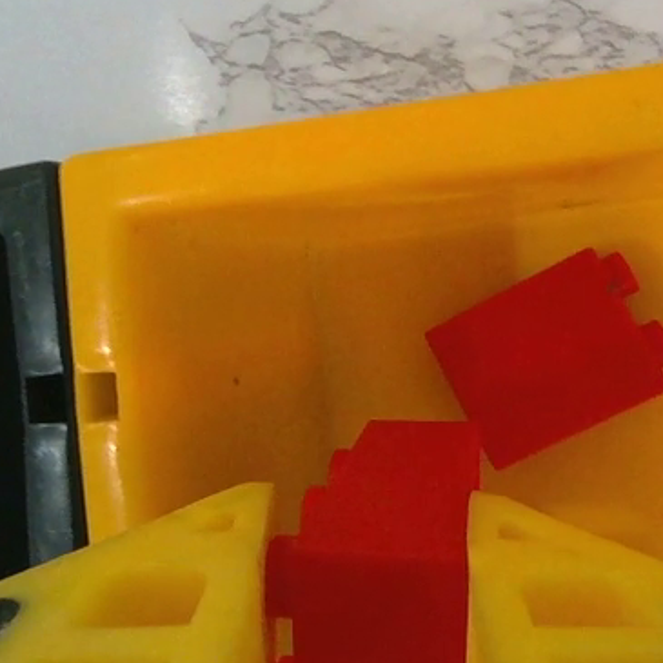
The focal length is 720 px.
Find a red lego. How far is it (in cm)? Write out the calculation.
Position in the image: (547, 358)
Edges: (461, 402), (631, 317)
Span in pixels = sqrt((631 - 461)^2 + (402 - 317)^2) = 190 px
True span ≈ 3.7 cm
Distance = focal length * true span / span in pixels = 720 * 3.7 / 190 = 14.0 cm
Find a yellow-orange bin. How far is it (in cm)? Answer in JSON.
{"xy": [264, 275], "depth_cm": 14.3}
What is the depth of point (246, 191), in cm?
9.6
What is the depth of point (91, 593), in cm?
6.7
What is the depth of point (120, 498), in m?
0.10
